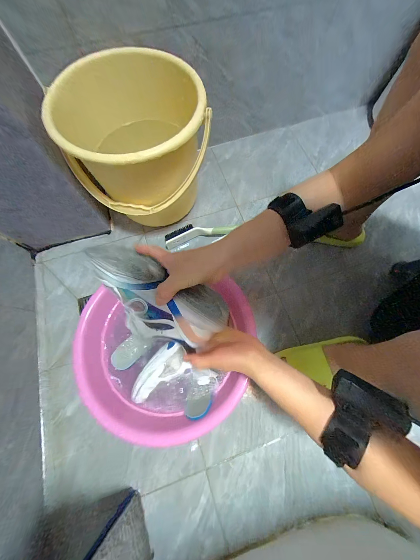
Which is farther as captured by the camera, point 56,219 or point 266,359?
point 56,219

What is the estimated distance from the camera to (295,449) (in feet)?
1.39

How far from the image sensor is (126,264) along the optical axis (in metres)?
0.27

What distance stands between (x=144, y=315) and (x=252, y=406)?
355 mm

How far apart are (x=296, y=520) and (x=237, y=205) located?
0.77 m

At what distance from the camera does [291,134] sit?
2.467 ft

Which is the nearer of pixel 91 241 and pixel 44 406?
pixel 44 406

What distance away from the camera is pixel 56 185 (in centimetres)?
41.3

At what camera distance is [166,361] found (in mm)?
390

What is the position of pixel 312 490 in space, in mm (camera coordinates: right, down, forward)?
(210, 431, 404)

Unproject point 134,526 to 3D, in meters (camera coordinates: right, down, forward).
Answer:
(-0.137, 0.449, 0.360)

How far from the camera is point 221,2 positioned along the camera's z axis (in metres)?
0.35

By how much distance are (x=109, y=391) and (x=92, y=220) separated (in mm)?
417

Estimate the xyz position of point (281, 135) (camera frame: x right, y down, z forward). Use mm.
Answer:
(269, -544, 745)

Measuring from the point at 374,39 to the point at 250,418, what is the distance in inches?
45.82

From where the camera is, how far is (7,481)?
0.35 metres

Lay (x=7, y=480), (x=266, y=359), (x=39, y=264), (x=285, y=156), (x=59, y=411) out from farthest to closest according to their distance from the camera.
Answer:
(x=285, y=156), (x=39, y=264), (x=59, y=411), (x=7, y=480), (x=266, y=359)

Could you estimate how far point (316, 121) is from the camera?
0.76 metres

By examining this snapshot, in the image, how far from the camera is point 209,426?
339 millimetres

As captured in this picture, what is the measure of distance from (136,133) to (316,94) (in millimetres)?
634

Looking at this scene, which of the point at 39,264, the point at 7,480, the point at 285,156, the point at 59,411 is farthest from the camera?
the point at 285,156

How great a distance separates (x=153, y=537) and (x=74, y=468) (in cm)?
20.5

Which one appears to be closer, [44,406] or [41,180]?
[41,180]
